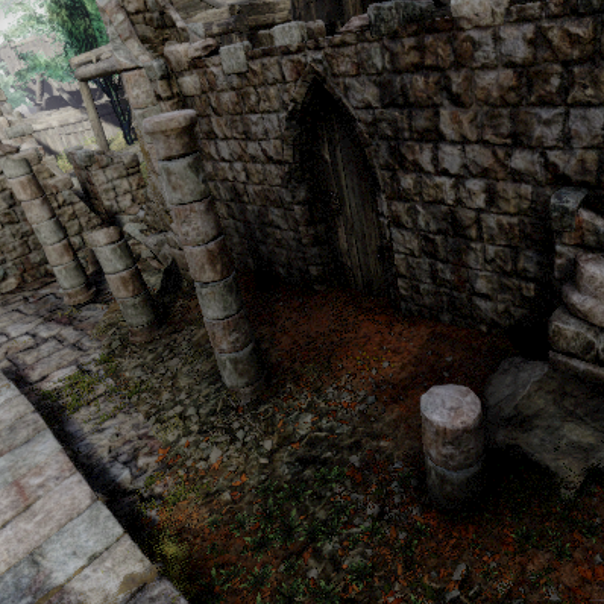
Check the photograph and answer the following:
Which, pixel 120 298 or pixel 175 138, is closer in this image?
pixel 175 138

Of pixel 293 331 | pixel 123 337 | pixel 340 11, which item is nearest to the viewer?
pixel 293 331

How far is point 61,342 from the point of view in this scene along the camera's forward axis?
10677 mm

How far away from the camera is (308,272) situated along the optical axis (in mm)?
9161

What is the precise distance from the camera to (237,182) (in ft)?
31.5

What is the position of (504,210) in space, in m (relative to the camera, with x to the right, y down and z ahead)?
(2.47, -1.12, 5.57)

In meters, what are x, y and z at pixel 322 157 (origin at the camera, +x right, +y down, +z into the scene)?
(0.38, -2.39, 7.90)

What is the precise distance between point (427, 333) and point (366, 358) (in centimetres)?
98

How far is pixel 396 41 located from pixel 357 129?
134cm

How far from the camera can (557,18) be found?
4290mm

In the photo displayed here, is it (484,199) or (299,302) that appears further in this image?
(299,302)

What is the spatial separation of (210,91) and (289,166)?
2.15 m

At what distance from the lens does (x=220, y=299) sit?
6.35m

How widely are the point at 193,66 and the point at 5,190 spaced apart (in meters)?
7.30

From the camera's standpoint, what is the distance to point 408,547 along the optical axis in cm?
435

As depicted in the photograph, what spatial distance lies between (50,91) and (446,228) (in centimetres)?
5035

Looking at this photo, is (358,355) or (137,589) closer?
(137,589)

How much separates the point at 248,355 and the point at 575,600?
4547mm

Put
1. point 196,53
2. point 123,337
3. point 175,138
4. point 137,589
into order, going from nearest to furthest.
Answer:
point 137,589 → point 175,138 → point 196,53 → point 123,337

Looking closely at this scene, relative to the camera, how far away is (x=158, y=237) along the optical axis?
12743 mm

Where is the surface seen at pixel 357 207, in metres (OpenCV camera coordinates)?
(0.94, -1.56, 7.82)

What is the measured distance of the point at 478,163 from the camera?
5556 millimetres

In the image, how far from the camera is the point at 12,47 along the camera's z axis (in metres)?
42.8
